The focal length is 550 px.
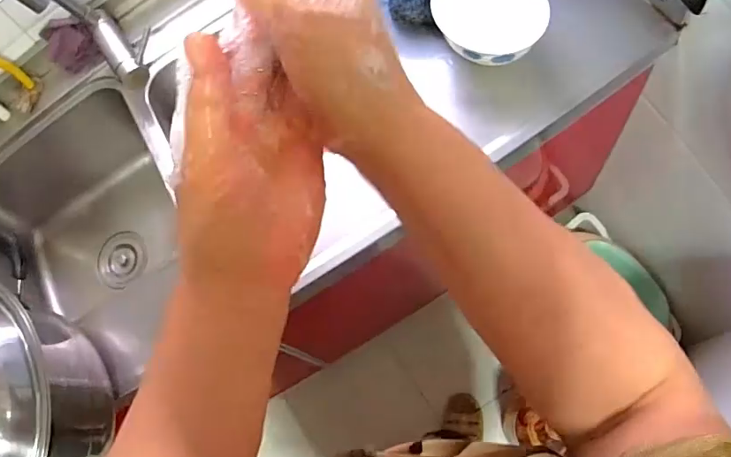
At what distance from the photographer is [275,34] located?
0.750 ft

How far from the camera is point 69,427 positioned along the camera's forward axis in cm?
45.7

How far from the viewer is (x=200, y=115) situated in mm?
212

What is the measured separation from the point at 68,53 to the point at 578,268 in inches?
32.00

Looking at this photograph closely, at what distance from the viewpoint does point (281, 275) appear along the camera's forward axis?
245mm

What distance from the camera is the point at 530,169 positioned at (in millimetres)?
1261

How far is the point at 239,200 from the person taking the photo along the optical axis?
0.730ft

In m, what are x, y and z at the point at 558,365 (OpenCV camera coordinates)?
(0.096, 0.066, 0.250)

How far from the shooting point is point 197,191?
0.708 feet

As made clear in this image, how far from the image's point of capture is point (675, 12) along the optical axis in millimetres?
633

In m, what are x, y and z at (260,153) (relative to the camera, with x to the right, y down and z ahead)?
(-0.051, -0.037, 0.259)

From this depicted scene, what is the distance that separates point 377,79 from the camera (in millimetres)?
232

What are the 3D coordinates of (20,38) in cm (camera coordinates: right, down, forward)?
(-56.5, -32.2, 73.4)
